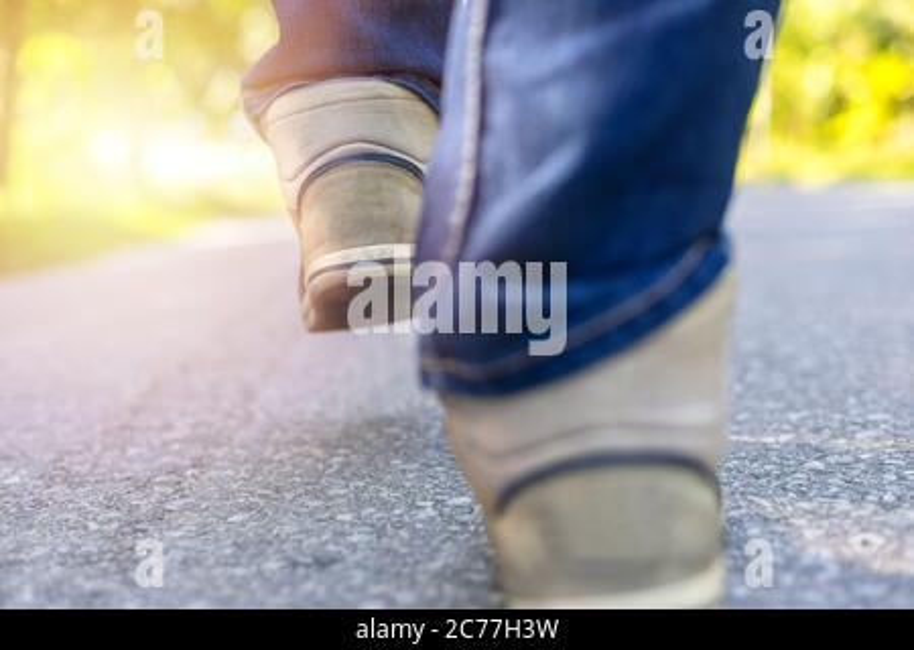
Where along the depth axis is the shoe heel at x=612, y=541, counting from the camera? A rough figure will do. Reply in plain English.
It's roughly 67 cm from the lens.
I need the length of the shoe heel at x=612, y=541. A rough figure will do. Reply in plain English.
I'd say 8 cm.
